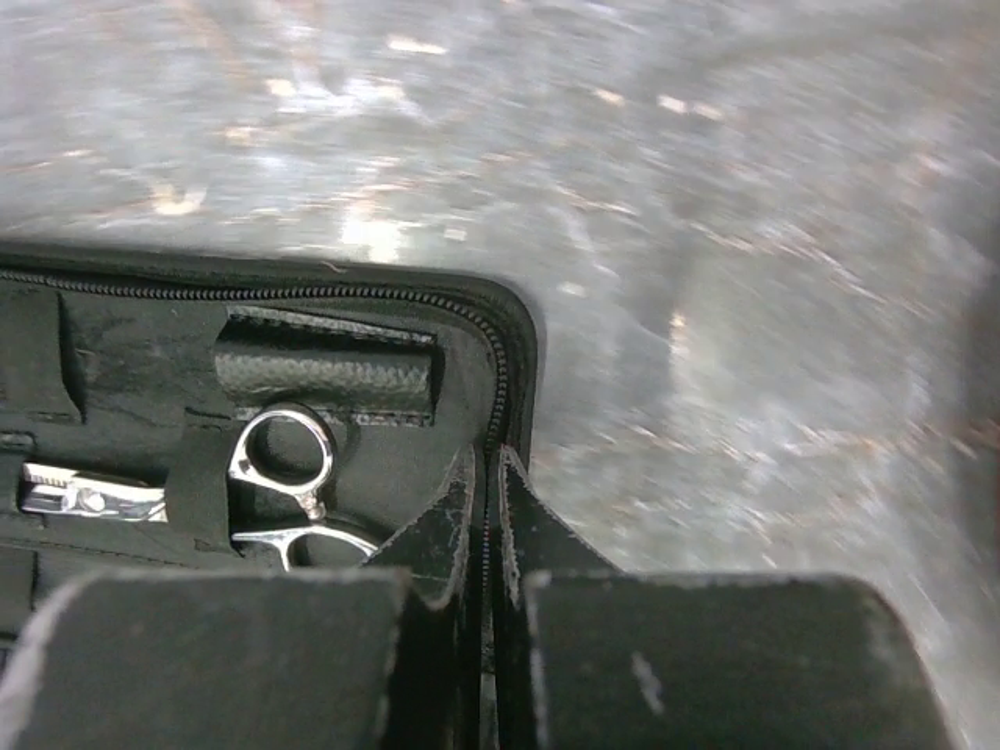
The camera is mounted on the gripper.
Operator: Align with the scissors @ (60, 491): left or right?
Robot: left
